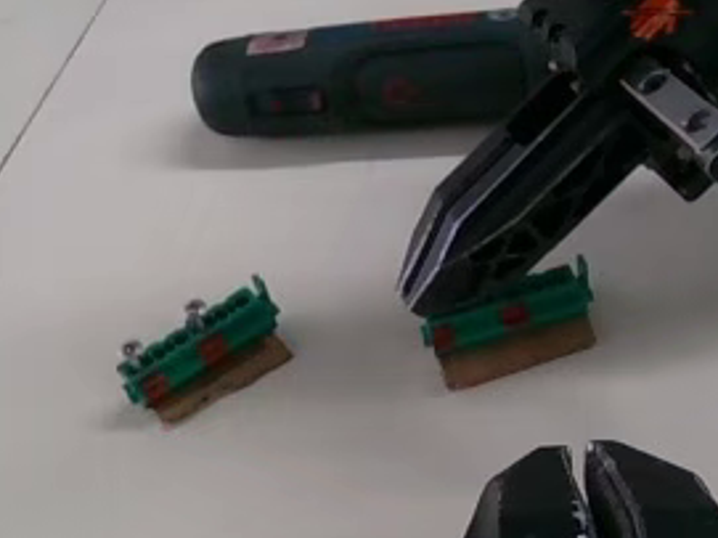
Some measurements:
Prompt: What is the depth value of the point at [708, 157]? Use meters.
Response: 0.240 m

Prompt: The point at [329, 176] nearer to the lens than the point at [621, 467]? (Y/N)
Response: N

Prompt: Any idea how far the point at [136, 162] is from the point at [621, 467]? Use meters.
Response: 0.340 m

Prompt: Distance of the point at [186, 231] from the lens? Use meters.
Response: 0.367 m

Prompt: Less than 0.5 m from the camera: is that where the point at [133, 324] is? (Y/N)
Response: Y

Prompt: Depth-wise, the point at [136, 162] or the point at [496, 298]: which comes first?
Response: the point at [496, 298]

